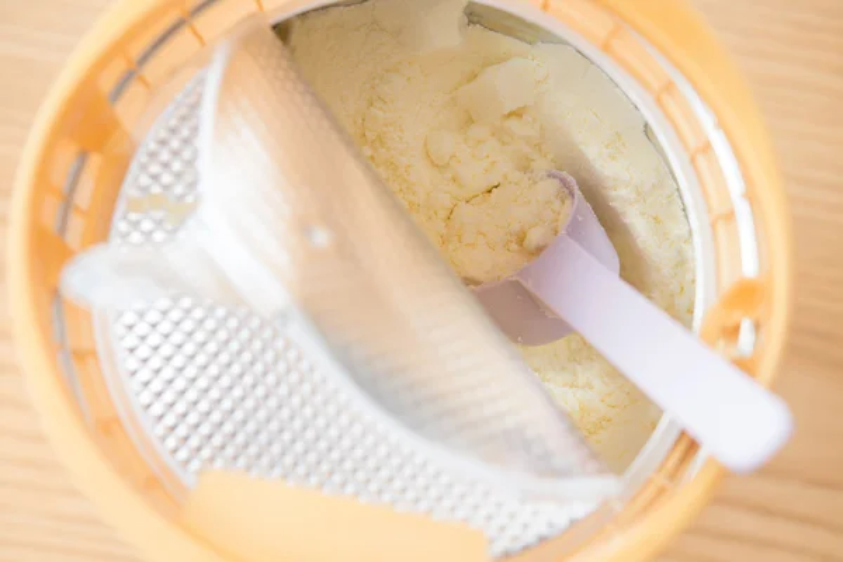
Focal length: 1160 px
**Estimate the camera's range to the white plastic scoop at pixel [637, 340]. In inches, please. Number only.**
8.5

